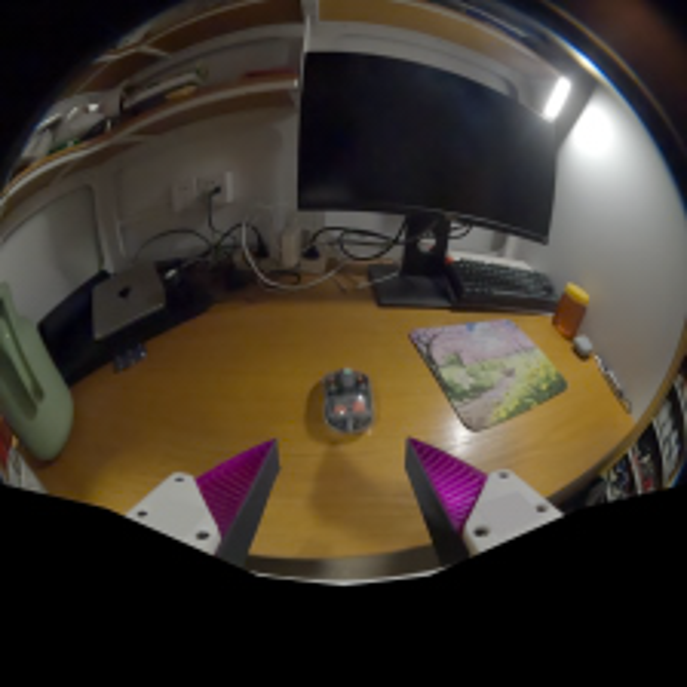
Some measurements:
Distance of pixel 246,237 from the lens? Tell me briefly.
That's 26.0 inches.
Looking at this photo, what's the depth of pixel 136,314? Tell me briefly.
Looks like 15.4 inches.
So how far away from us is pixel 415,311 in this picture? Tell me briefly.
It's 20.3 inches away.
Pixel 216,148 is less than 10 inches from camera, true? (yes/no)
No
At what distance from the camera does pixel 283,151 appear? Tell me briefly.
That's 20.9 inches.
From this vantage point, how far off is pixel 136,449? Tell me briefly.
Its depth is about 9.4 inches.
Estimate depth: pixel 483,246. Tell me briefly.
Somewhere near 29.5 inches.
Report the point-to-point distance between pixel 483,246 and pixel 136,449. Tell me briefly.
I get 38.7 inches.
